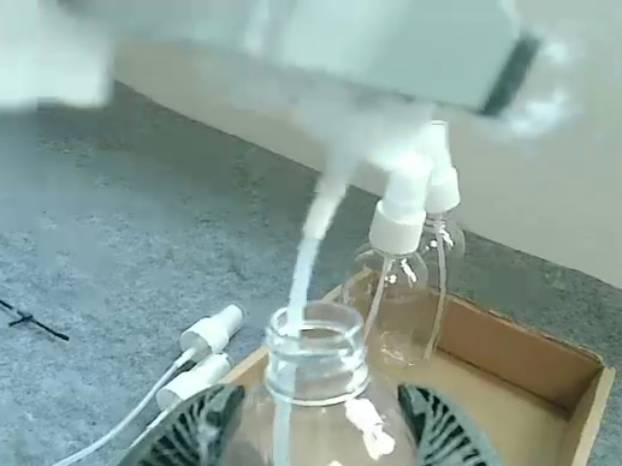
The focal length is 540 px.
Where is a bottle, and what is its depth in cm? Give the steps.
Location: (351, 449)
Edges: (227, 439), (412, 439)
Size in pixels = 412 - 227 = 185 px
Real size ~ 3.6 cm
Depth = focal length * real size / size in pixels = 540 * 3.6 / 185 = 10.5 cm
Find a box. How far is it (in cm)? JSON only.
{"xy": [533, 389], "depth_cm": 31.6}
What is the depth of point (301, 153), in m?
0.549
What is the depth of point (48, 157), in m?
0.491
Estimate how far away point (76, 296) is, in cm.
34.2
